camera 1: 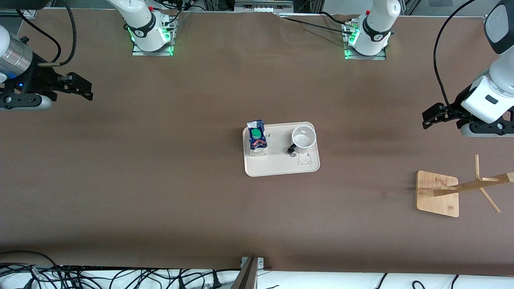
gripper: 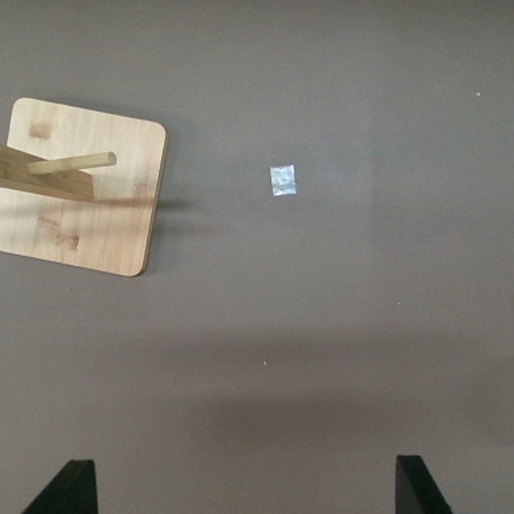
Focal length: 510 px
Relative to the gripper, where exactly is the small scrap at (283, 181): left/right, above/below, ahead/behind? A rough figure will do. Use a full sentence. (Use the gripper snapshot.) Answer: The three-part move needed to put the fingertips on the small scrap at (283, 181) is 0.01m right, 0.13m up and 0.37m forward.
